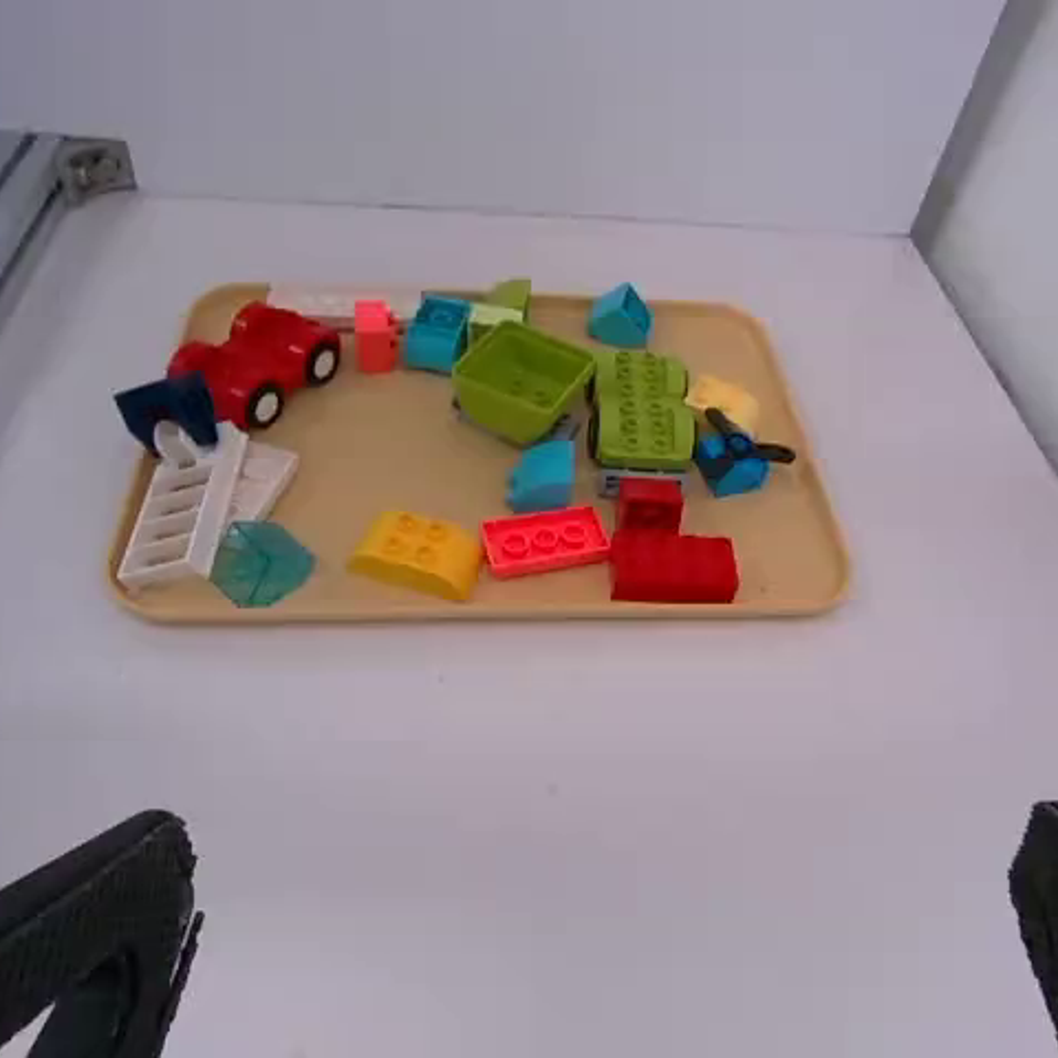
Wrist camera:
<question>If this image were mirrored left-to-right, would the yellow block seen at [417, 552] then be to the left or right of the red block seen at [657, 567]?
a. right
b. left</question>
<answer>a. right</answer>
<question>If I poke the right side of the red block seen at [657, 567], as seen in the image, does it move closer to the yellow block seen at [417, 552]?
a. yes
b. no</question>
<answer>a. yes</answer>
